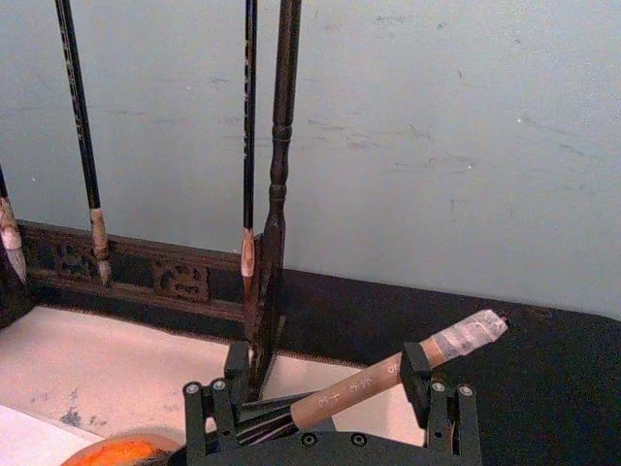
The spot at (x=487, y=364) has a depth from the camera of 35.0 centimetres.
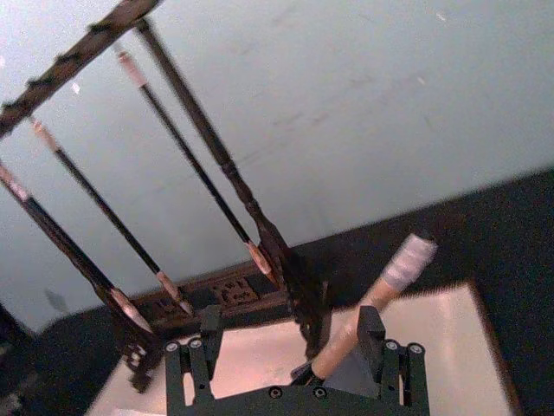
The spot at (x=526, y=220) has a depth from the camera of 33.9 centimetres.
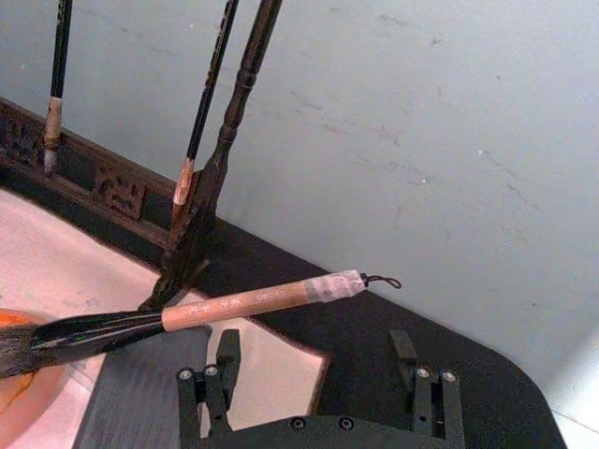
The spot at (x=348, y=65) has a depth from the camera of 38.8 centimetres.
